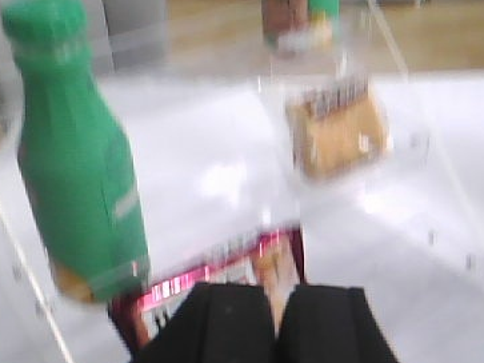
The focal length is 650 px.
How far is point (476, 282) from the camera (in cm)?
59.3
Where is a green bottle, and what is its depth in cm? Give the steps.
Location: (75, 164)
Opposite edges: (19, 162), (123, 132)
Apparent size = sqrt((123 - 19)**2 + (162 - 132)**2) = 108 px
Actual size ~ 6.1 cm
Distance = focal length * actual size / apparent size = 650 * 6.1 / 108 = 36.7 cm
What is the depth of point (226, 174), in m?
0.749
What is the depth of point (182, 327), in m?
0.098
